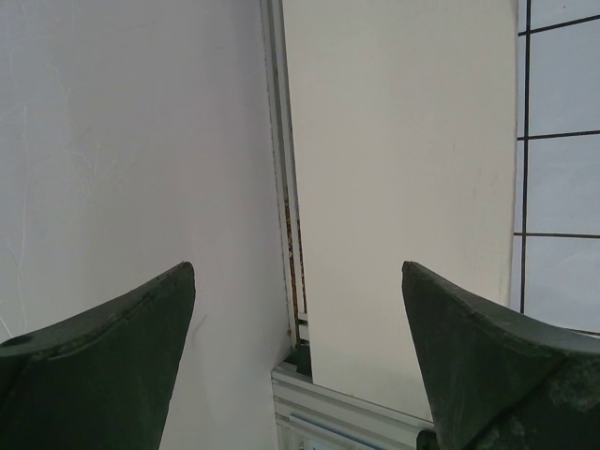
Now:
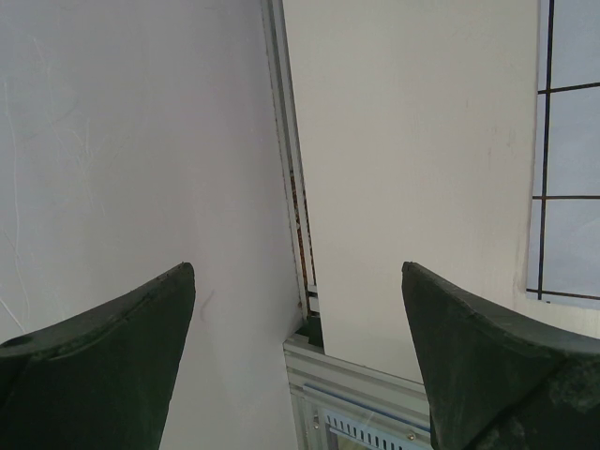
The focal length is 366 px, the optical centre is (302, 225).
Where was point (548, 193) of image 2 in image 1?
[528, 230]
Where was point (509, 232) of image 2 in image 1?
[493, 266]
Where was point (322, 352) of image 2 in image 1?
[310, 381]
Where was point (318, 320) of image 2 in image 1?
[307, 348]
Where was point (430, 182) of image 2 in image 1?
[419, 216]
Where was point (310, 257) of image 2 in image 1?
[302, 285]
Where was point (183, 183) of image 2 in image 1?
[183, 208]
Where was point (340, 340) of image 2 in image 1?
[329, 369]
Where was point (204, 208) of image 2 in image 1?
[202, 233]
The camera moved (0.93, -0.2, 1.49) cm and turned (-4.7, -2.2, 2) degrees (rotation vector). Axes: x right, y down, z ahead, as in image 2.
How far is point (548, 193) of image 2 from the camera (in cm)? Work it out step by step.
Same point in image 1: (528, 230)
Lens distortion: small
Corrected for the turn = (528, 230) rotated by (4.7, 2.2, -2) degrees = (548, 191)
Parallax in y = 191 - 193 = -2 px, too small to triangulate
Depth ≈ 29.3 cm
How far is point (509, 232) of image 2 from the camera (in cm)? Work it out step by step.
Same point in image 1: (493, 266)
Lens distortion: small
Corrected for the turn = (493, 266) rotated by (4.7, 2.2, -2) degrees = (511, 229)
Parallax in y = 229 - 232 = -3 px, too small to triangulate
Depth ≈ 31.9 cm
